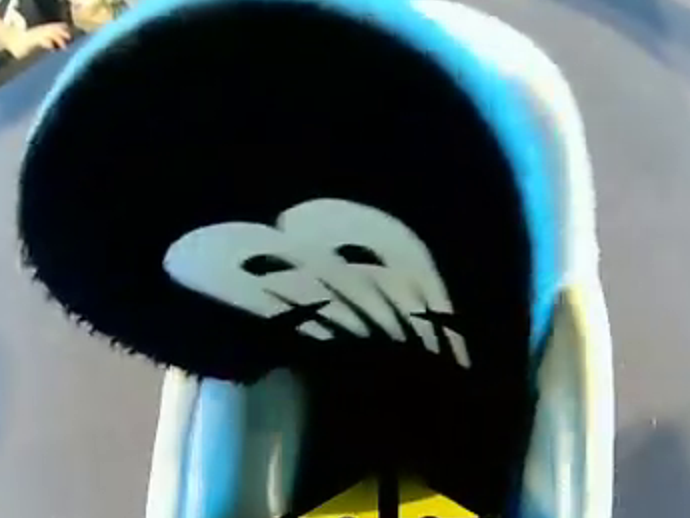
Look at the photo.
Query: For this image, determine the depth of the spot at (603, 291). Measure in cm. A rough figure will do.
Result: The spot at (603, 291) lies at roughly 14 cm from the camera.
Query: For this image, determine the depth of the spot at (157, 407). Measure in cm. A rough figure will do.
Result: The spot at (157, 407) lies at roughly 15 cm from the camera.
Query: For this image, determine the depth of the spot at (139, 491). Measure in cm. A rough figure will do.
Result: The spot at (139, 491) lies at roughly 14 cm from the camera.
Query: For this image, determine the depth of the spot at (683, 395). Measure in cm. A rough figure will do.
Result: The spot at (683, 395) lies at roughly 12 cm from the camera.
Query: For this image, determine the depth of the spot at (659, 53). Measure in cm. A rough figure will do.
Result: The spot at (659, 53) lies at roughly 19 cm from the camera.
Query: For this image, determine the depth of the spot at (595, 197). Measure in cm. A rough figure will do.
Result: The spot at (595, 197) lies at roughly 16 cm from the camera.
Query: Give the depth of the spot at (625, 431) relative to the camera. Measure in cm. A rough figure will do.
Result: The range from the camera to the spot at (625, 431) is 12 cm.
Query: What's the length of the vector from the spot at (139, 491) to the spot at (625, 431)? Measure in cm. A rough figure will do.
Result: Measured in 3D, the distance from the spot at (139, 491) to the spot at (625, 431) is 19 cm.
